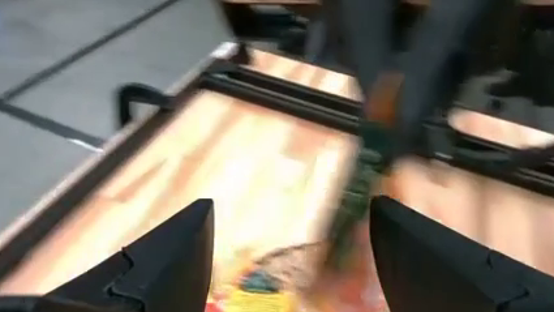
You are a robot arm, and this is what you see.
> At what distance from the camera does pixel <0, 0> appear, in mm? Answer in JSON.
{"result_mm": 2784}
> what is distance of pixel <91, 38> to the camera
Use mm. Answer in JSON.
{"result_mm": 2543}
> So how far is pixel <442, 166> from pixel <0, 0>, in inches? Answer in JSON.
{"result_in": 127.0}
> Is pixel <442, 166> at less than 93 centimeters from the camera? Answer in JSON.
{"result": true}
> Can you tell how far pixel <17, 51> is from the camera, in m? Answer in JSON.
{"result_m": 2.324}
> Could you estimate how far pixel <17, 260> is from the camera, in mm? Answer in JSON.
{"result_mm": 434}
